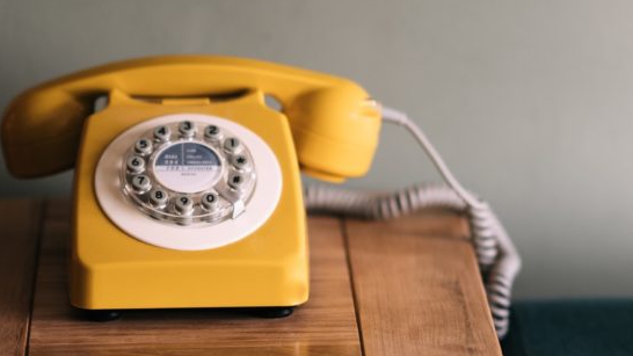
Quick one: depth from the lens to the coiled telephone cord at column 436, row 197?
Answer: 117.4 centimeters
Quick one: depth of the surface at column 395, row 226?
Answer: 118.0 centimeters
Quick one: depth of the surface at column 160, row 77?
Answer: 106.4 centimeters
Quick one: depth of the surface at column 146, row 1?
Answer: 119.3 centimeters
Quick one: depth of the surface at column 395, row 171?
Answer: 126.2 centimeters
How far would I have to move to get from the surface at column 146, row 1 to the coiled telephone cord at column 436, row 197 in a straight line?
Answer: 22.0 centimeters
